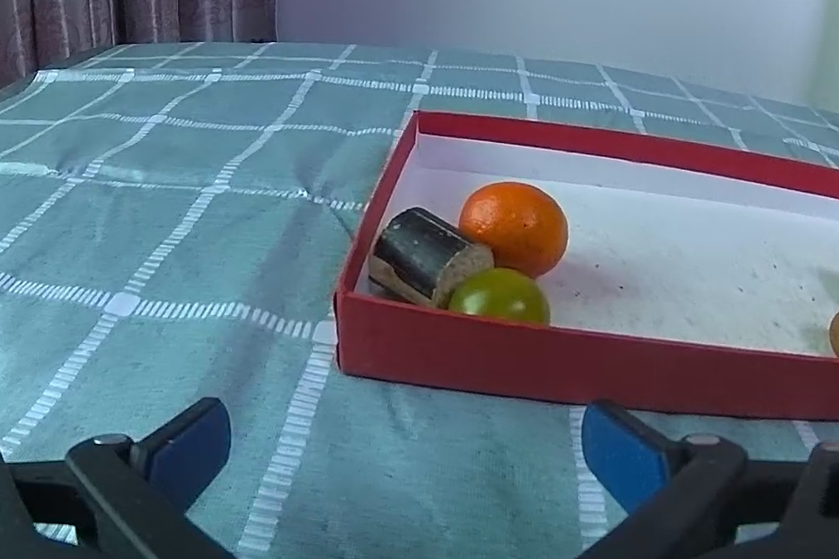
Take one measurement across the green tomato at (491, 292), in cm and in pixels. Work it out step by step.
True span ≈ 3.0 cm
Opposite edges: (457, 286), (547, 303)
Span in the image = √((547 − 457)² + (303 − 286)²) = 92 px
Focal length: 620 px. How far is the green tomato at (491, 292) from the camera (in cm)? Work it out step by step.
Depth = focal length × true span / span in the image = 620 × 3.0 / 92 = 20.2 cm
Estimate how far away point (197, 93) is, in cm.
46.2
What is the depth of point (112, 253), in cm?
25.6
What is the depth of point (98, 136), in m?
0.379
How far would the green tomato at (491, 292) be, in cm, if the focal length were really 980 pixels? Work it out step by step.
Depth = focal length × true span / span in the image = 980 × 3.0 / 92 = 32.0 cm
